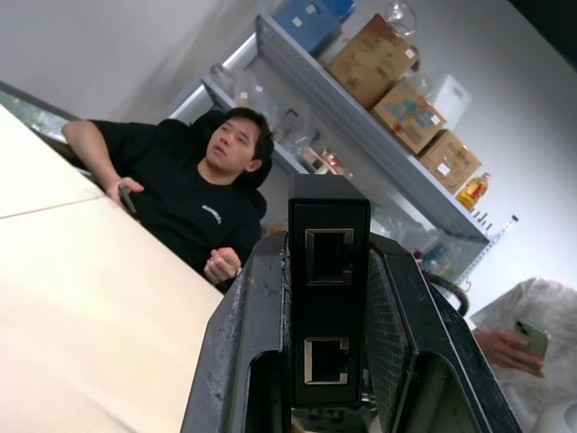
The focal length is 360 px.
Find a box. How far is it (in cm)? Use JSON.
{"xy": [403, 110], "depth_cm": 148.8}
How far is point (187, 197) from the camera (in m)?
1.021
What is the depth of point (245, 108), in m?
1.117
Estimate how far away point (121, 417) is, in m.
0.267
